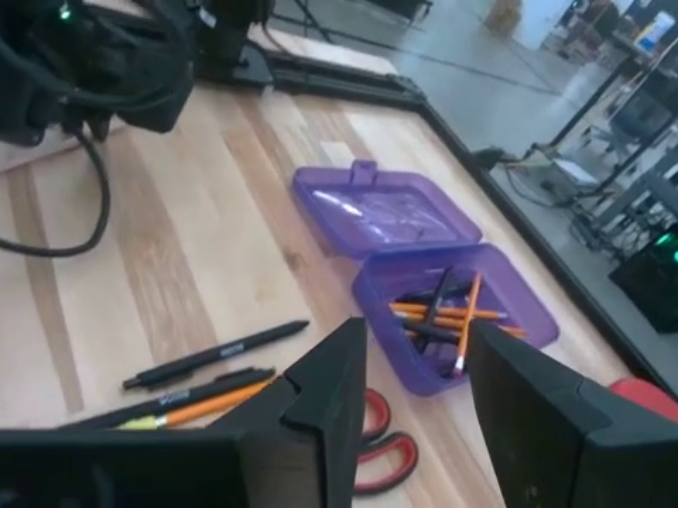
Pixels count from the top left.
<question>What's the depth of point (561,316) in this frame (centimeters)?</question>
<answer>Roughly 57.3 centimetres.</answer>
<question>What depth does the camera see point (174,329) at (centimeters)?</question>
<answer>Estimated at 34.0 centimetres.</answer>
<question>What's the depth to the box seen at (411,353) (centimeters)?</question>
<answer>It's roughly 37.7 centimetres from the lens.</answer>
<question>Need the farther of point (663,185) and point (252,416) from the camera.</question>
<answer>My answer is point (663,185).</answer>
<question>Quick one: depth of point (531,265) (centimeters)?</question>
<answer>I'd estimate 62.9 centimetres.</answer>
